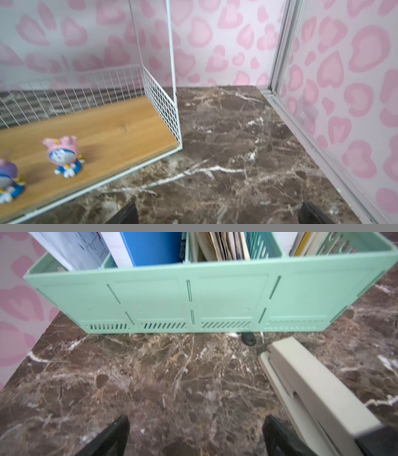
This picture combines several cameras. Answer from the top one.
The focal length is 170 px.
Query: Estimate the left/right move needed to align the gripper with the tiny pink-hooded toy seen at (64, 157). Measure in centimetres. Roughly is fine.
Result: Looks like 19 centimetres left.
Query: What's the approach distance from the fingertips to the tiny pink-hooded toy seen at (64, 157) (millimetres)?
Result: The tiny pink-hooded toy seen at (64, 157): 98 millimetres.
